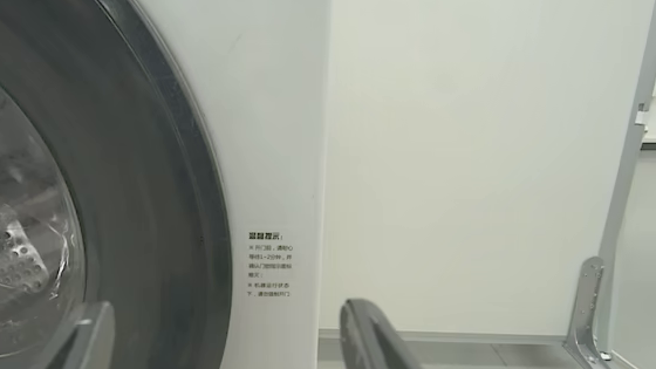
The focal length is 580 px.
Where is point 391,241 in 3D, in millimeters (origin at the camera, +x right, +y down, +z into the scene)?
(113, 104, 1073)

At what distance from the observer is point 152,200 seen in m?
0.356

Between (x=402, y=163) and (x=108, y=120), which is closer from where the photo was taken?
(x=108, y=120)

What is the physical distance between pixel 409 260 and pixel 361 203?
0.142 m

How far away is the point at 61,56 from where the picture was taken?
0.335 metres

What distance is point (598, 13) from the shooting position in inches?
40.32

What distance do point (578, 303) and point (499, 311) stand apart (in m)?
0.146

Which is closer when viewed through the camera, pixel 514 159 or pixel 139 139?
pixel 139 139

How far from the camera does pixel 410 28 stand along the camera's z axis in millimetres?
1001

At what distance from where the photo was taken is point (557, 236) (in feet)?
3.622

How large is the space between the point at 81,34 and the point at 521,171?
2.872 ft

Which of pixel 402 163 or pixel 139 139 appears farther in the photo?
pixel 402 163

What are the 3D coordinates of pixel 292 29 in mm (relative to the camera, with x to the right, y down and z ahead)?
(-23, -89, 366)

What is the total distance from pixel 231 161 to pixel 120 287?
0.112 meters

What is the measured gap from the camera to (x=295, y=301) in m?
0.401

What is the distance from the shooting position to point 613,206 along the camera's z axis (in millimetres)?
1098

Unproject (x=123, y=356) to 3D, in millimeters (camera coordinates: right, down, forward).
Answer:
(-138, 114, 369)

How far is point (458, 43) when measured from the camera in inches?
39.89

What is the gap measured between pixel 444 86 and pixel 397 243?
0.887 ft

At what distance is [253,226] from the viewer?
1.262 feet

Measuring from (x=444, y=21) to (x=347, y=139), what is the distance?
0.228 m
